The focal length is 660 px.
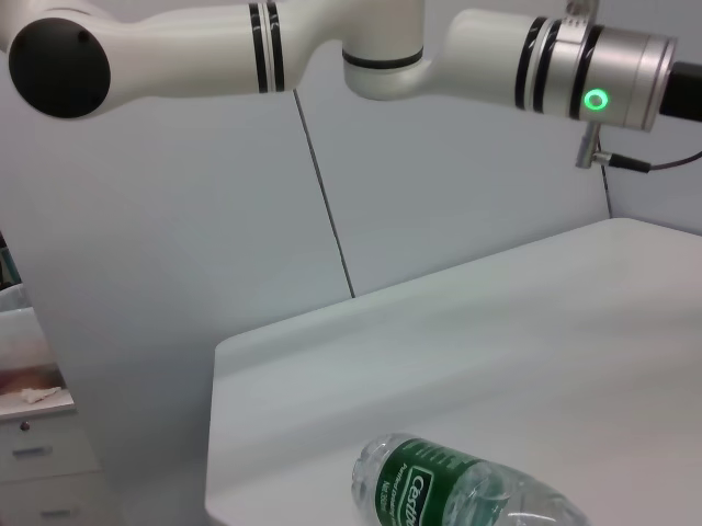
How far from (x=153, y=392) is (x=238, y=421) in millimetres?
290

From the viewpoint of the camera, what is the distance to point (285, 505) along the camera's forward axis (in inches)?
19.43

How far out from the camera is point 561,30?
0.441 metres

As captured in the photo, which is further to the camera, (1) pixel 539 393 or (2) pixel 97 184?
(2) pixel 97 184

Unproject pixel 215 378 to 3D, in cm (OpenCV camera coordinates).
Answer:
(-16.5, 13.2, 76.8)

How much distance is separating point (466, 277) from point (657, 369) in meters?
0.362

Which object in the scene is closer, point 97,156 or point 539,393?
point 539,393

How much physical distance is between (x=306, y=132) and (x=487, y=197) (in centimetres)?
27.5

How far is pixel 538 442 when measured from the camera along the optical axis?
0.489m

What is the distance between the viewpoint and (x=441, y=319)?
0.766 m

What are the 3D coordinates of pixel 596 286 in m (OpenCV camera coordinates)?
(0.264, 0.025, 0.743)

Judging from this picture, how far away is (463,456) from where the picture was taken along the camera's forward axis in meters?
0.388

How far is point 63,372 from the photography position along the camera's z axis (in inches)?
33.77

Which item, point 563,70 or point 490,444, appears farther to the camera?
point 490,444

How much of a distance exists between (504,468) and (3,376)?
1352mm

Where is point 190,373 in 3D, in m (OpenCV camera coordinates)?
(-0.226, 0.147, 0.896)

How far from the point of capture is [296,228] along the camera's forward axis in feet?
2.910

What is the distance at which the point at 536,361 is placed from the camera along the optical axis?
23.99 inches

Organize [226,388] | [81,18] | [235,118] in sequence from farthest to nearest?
[235,118]
[226,388]
[81,18]

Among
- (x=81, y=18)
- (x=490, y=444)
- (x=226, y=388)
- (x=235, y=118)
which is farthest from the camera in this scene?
(x=235, y=118)

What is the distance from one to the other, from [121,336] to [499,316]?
482mm

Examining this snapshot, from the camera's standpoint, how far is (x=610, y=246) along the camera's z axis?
2.822 feet

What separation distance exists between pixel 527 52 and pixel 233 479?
1.302 ft
